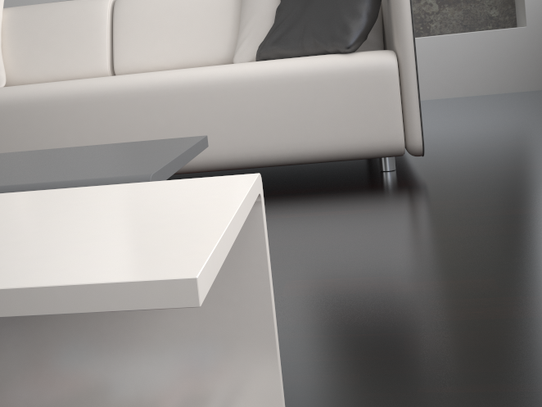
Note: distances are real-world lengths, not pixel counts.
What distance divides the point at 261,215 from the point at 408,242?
0.91m

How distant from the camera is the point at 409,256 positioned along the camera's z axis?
1422 millimetres

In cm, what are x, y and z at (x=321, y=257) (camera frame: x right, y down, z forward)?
(10, 10, 147)

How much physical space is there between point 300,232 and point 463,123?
5.88 feet

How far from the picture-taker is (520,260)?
1340mm

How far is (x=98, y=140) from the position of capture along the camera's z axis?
2.25 m

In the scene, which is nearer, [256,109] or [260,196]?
[260,196]

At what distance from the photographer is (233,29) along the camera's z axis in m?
2.71

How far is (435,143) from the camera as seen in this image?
2.74 metres

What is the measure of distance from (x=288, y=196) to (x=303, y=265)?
2.11ft

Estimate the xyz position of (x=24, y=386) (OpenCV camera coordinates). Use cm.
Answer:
(-24, 17, 71)

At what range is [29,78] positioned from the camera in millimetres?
2796

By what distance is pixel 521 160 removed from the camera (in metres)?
2.26

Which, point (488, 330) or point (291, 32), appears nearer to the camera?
point (488, 330)

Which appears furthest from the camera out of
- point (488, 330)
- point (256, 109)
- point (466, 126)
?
point (466, 126)

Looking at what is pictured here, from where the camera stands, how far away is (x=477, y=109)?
3702mm

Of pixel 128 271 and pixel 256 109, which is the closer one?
pixel 128 271

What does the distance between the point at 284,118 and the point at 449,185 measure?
0.52m

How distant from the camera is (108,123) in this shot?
7.33ft

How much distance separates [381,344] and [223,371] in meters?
0.41

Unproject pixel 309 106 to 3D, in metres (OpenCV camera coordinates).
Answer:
(0.12, -0.29, 2.17)

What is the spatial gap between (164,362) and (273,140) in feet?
5.08

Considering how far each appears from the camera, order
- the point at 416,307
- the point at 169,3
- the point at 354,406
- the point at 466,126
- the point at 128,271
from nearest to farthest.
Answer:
the point at 128,271
the point at 354,406
the point at 416,307
the point at 169,3
the point at 466,126
